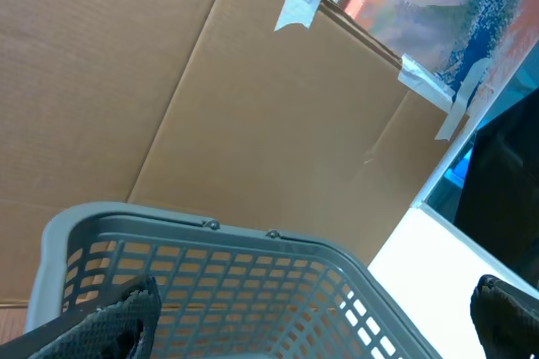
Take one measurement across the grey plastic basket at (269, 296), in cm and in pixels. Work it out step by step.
Real size: about 43.8 cm
Opposite edges: (40, 263), (414, 327)
Apparent size = sqrt((414 - 40)^2 + (327 - 263)^2) = 379 px
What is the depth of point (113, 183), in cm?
43.3
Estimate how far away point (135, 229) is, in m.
0.362
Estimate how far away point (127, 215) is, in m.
0.357
